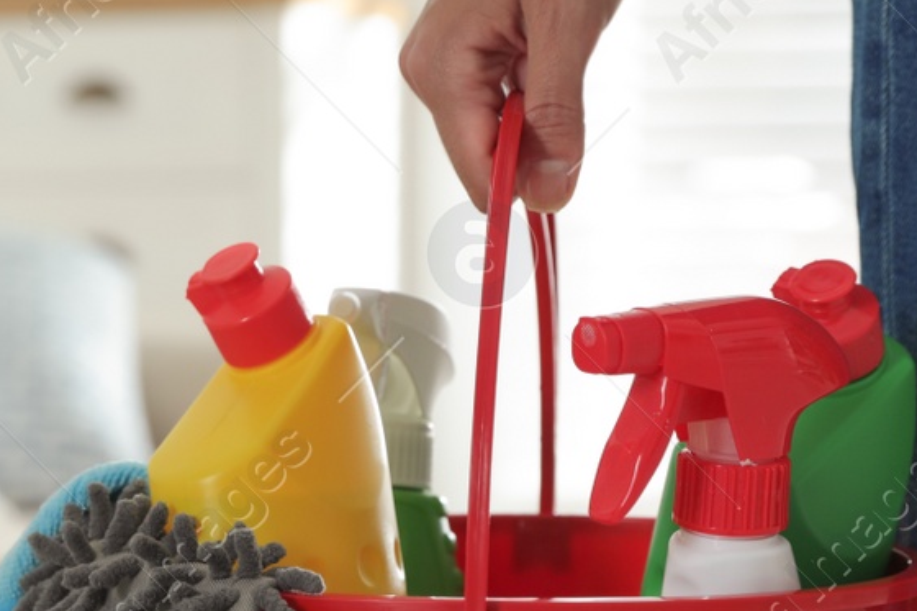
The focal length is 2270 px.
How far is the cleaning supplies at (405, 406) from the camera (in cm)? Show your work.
Edges: (375, 289), (459, 596)
Physical size ≈ 11.3 cm
Apparent size = sqrt((459 - 375)^2 + (596 - 289)^2) = 318 px
Distance from the camera = focal length * physical size / apparent size = 2270 * 11.3 / 318 = 80.7 cm
